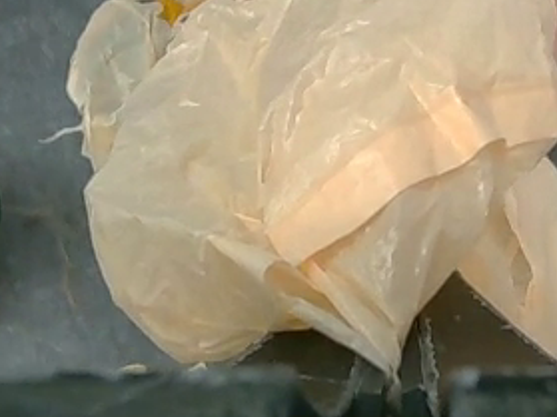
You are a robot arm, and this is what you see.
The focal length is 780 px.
If you stretched a string from the surface at (288, 284) straight to the surface at (400, 108), how long would it be, in centimetres? Tell me briefly.

As the crow flies, the surface at (288, 284) to the surface at (400, 108) is 2.7 cm.

How far away does the surface at (10, 372) sit from the point where this was shot, in centimetres? Tell me briefly.

The surface at (10, 372) is at a depth of 55.3 cm.

Find the distance between the surface at (2, 252) and the camera. Use centimetres. Tell me briefly.

The surface at (2, 252) has a depth from the camera of 59.6 cm.

From the camera, how far is the surface at (400, 108), in centimetres? Tell me briefly.

Seen from the camera, the surface at (400, 108) lies at a depth of 10.2 cm.

